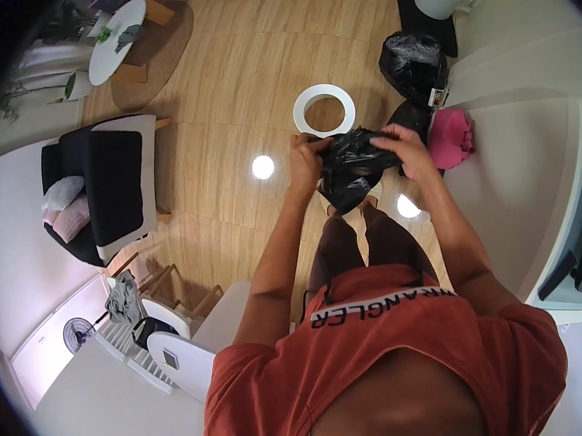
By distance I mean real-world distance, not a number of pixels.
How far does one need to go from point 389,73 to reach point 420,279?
33.37 inches

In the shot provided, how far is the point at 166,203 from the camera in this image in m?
1.436

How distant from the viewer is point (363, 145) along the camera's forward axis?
0.361 meters

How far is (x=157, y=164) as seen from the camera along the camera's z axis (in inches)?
53.33

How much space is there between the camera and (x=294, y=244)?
39.1cm

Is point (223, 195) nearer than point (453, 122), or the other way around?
point (453, 122)

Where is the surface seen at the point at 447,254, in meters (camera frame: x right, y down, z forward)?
(0.262, 0.060, 0.308)

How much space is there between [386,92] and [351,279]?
0.966m

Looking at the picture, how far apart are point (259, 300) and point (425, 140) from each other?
93.8cm

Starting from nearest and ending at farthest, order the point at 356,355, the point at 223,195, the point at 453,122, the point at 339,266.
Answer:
the point at 356,355
the point at 339,266
the point at 453,122
the point at 223,195

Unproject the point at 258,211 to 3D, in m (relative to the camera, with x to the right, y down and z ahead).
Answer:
(-0.191, -0.037, 1.293)

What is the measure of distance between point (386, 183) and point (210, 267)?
1280 millimetres

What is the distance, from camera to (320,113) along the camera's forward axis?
1034mm

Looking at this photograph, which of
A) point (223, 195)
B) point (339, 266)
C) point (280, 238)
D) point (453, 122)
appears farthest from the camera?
point (223, 195)

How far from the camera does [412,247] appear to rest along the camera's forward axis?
20.16 inches

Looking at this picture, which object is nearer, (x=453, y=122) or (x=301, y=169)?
(x=301, y=169)

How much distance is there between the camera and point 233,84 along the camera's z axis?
3.540 feet

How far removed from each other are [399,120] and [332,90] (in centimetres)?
34.3

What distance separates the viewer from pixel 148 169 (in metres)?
1.144

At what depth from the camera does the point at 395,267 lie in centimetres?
44.5

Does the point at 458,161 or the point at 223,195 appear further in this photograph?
the point at 223,195

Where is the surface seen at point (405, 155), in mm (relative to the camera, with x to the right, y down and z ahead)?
(186, -107, 325)

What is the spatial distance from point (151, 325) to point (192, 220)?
857mm
